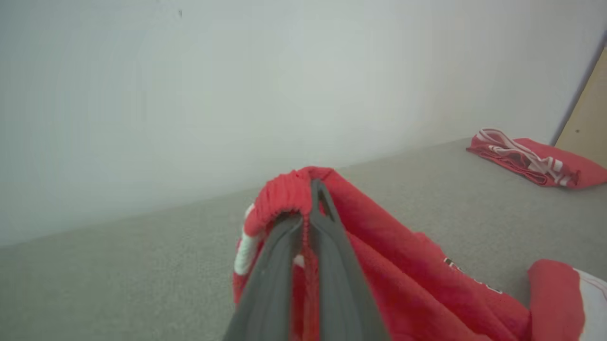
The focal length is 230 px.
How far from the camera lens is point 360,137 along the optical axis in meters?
0.593

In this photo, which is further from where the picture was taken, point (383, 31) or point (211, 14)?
point (383, 31)

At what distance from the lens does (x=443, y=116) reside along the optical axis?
665mm

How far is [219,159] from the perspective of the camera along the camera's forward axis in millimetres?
481

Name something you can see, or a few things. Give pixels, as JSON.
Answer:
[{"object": "garment", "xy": [403, 265]}]

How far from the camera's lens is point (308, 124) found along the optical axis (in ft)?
1.718

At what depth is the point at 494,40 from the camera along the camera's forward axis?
60.1 cm

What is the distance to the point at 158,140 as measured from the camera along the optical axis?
42.0cm

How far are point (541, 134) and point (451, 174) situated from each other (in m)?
0.924

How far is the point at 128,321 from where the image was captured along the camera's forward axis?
0.581ft

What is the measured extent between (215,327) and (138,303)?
0.077 metres

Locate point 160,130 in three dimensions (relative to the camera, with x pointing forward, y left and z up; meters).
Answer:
(0.414, 0.263, 0.094)

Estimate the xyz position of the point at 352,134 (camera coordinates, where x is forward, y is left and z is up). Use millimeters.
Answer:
(579, -125, 119)

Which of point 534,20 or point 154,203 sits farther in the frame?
point 534,20

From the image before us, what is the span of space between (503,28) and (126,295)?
97.4cm

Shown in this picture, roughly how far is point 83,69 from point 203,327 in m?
0.425

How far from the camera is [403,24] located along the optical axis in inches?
19.58

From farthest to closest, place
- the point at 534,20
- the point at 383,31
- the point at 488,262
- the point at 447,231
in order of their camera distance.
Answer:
the point at 534,20 → the point at 383,31 → the point at 447,231 → the point at 488,262
